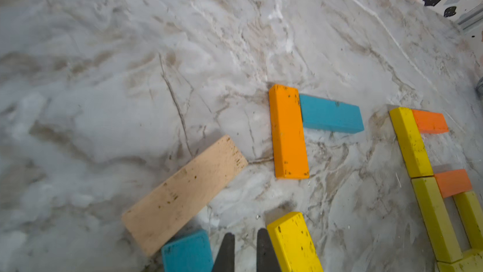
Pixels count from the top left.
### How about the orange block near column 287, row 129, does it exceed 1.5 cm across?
yes

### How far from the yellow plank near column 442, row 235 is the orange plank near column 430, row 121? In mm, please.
154 mm

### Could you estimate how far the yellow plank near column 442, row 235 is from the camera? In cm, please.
22.8 cm

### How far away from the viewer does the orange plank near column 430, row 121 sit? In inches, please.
11.7 in

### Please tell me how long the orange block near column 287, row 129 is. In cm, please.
8.7 cm

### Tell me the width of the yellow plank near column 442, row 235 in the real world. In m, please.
0.031 m

